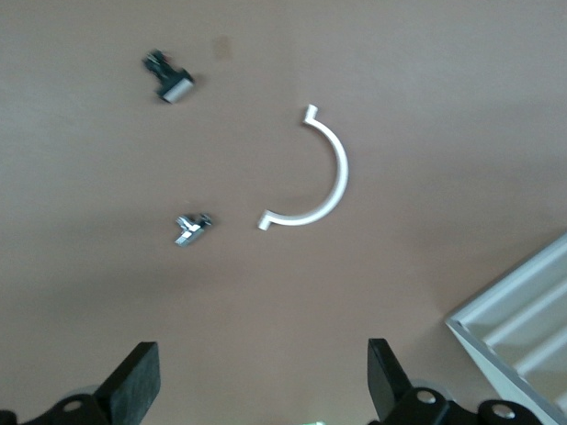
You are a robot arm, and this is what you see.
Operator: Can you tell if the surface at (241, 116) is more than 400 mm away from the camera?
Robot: Yes
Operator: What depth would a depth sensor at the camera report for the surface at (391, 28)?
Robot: Approximately 507 mm
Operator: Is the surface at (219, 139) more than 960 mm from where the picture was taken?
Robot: No
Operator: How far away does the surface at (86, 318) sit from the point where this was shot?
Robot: Approximately 561 mm
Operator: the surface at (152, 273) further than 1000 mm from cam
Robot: No
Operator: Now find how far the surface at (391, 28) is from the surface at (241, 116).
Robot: Approximately 250 mm
